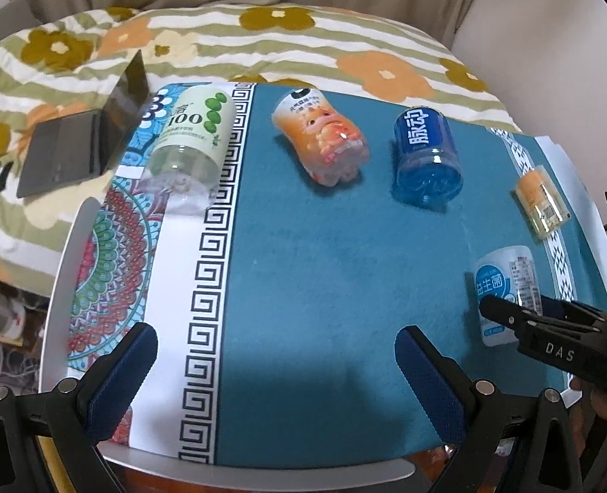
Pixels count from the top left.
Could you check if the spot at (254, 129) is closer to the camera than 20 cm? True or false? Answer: False.
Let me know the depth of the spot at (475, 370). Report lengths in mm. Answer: 199 mm, roughly.
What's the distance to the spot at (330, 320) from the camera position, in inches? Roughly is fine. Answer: Maybe 8 in.
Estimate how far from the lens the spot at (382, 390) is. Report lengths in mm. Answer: 186 mm, roughly.
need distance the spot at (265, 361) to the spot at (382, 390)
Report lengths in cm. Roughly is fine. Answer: Estimated: 9 cm.
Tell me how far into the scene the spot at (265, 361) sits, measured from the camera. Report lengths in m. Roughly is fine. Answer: That's 0.19 m.
